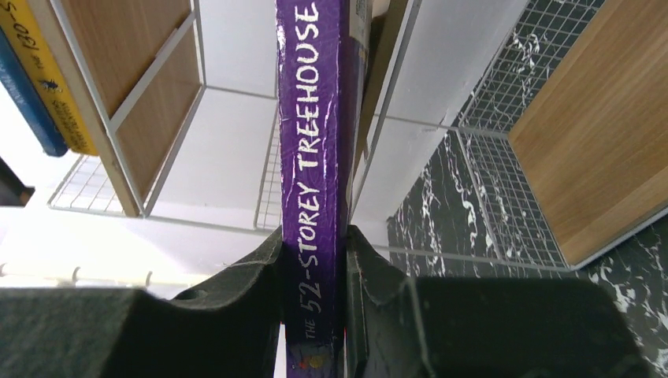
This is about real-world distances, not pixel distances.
How far is it from pixel (x=549, y=182) over to pixel (x=573, y=79)? A rough figure will do. approx. 0.11 m
Calculate the distance from pixel (x=528, y=113) to pixel (x=287, y=342). A rough figure will do. approx. 0.41 m
quick check: pixel (x=528, y=120) or pixel (x=573, y=79) closer to cam? pixel (x=573, y=79)
